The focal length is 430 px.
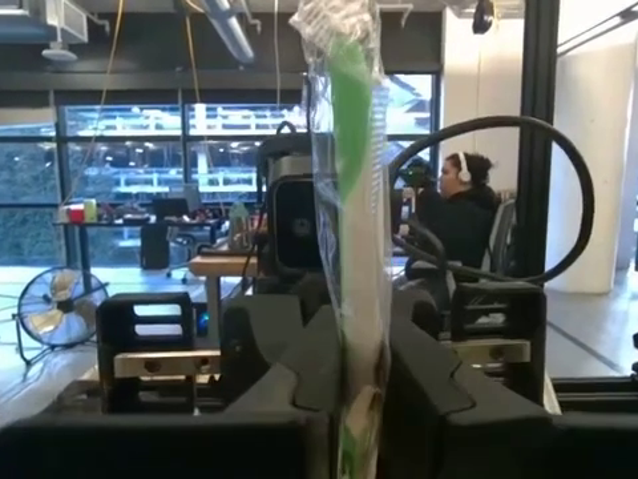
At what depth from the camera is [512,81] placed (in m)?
4.248

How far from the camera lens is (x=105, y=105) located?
4.047m

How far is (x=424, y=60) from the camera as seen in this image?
443.1 cm

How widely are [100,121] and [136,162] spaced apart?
501 millimetres

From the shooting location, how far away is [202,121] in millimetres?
4099

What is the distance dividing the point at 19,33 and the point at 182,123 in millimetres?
1584

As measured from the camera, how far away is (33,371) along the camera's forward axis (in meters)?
2.667

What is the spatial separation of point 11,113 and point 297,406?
504.1 centimetres

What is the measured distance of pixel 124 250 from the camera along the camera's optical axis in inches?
159.71

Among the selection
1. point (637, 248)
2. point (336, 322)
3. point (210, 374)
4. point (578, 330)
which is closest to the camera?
point (336, 322)

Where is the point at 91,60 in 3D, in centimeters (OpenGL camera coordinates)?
(-212.1, 166.4, -400.7)

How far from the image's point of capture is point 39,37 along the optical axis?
12.777 feet

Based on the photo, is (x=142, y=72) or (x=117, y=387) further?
(x=142, y=72)

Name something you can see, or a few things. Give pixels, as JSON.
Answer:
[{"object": "light green toothbrush", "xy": [351, 200]}]

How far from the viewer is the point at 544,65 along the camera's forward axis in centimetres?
58.8

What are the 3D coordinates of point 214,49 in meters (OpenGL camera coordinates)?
(-0.974, 1.771, -4.035)

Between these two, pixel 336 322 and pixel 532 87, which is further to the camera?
pixel 532 87
